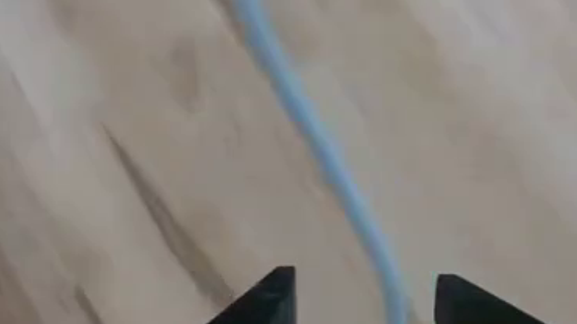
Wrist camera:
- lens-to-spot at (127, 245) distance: 7.5 in.
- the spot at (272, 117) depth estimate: 8.8 in.
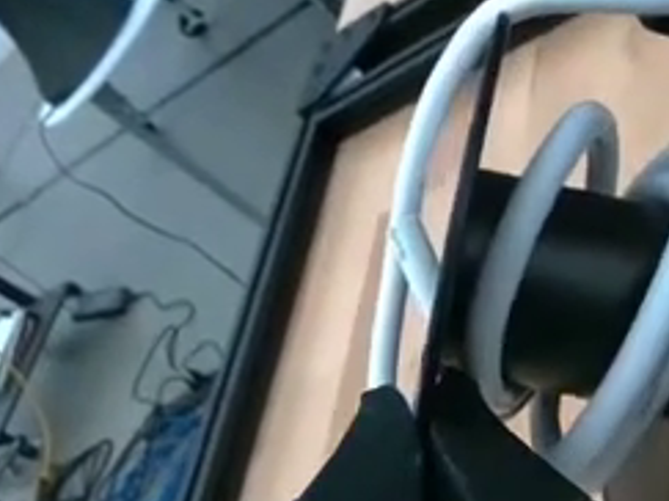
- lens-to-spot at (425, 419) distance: 3.7 in.
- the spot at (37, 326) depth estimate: 106.0 in.
